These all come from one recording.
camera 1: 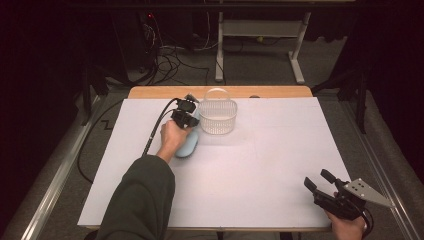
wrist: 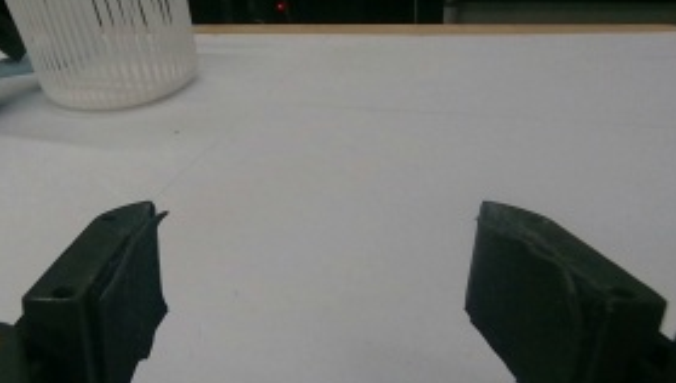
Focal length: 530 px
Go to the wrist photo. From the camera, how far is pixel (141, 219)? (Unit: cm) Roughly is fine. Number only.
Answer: 9
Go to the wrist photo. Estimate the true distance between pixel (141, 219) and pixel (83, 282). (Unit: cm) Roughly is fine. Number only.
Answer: 2
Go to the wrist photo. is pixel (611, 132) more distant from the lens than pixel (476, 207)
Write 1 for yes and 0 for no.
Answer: 1
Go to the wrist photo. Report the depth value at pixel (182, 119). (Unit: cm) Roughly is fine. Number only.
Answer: 34
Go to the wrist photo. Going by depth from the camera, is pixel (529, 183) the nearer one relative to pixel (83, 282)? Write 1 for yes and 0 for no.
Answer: 0
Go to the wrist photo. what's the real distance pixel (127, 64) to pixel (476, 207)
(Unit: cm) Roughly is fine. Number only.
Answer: 25
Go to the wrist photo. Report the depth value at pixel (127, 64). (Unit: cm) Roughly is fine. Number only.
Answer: 35
